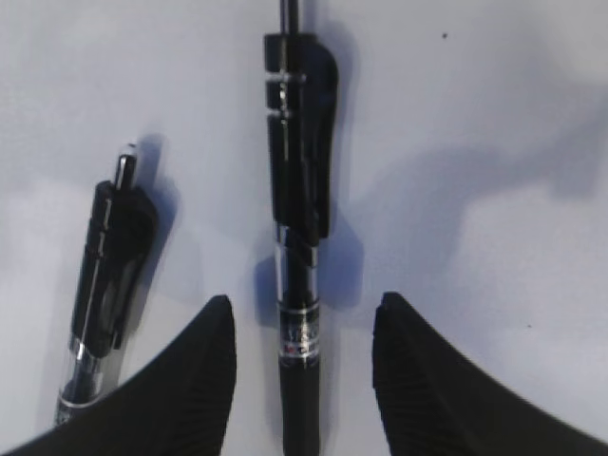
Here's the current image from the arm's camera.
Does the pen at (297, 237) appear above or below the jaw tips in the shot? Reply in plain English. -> In the shot, the pen at (297, 237) is above the jaw tips.
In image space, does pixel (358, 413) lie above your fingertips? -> No.
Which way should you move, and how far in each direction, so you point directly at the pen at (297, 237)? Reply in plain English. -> 0.0 in to the left and 0.8 in up, roughly.
